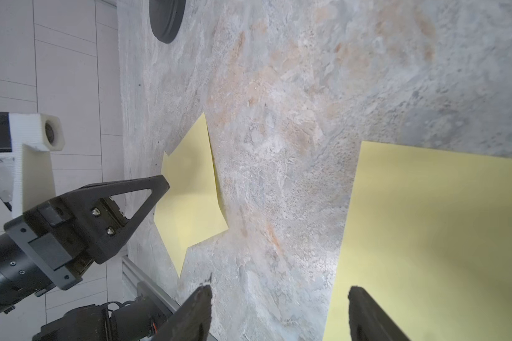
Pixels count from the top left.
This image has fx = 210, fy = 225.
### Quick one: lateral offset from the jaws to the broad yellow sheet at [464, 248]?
right by 0.090 m

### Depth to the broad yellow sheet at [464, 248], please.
~0.102 m

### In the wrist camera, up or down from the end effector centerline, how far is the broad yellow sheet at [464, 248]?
up by 0.013 m

